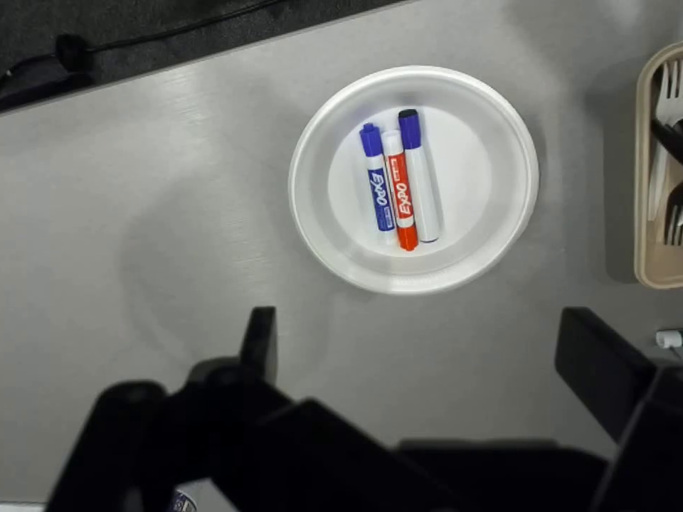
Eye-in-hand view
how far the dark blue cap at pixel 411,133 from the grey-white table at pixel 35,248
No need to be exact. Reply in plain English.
Roughly 419 mm in a straight line.
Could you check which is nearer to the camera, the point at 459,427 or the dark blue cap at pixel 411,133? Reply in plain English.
The dark blue cap at pixel 411,133 is nearer.
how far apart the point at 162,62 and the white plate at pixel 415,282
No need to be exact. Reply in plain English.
Roughly 924 mm in a straight line.
